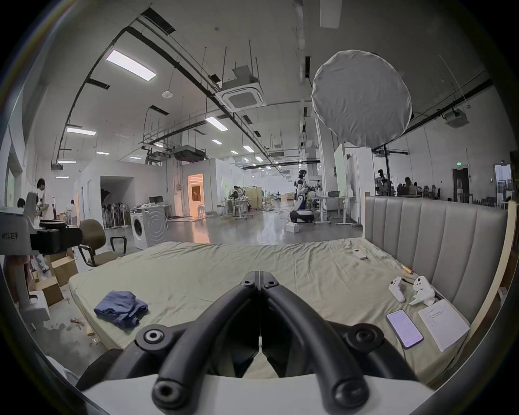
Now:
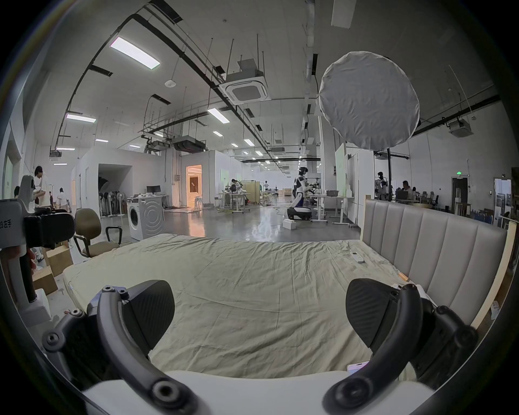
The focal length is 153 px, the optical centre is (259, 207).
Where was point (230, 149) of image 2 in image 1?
[231, 156]
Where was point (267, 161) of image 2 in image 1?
[267, 167]
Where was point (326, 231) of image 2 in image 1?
[329, 232]
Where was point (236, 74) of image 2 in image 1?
[231, 82]
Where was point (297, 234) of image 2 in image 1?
[301, 237]
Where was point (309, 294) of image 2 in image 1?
[312, 292]
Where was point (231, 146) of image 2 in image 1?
[231, 153]
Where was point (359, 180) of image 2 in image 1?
[359, 179]
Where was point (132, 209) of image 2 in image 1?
[136, 219]
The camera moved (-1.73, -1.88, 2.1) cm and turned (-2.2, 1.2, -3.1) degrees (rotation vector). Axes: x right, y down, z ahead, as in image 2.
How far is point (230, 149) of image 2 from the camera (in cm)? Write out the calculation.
Match in image 1: (231, 156)
Lens distortion: small
With the camera's turn undone = (231, 156) rotated by (2.2, -1.2, 3.1) degrees = (230, 148)
Parallax in y = 148 - 149 = -1 px, too small to triangulate
Depth ≈ 801.6 cm
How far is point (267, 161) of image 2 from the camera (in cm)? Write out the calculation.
Match in image 1: (267, 167)
Lens distortion: small
With the camera's turn undone = (267, 167) rotated by (2.2, -1.2, 3.1) degrees = (266, 161)
Parallax in x = 266 - 267 = -1 px, too small to triangulate
Depth ≈ 770.8 cm
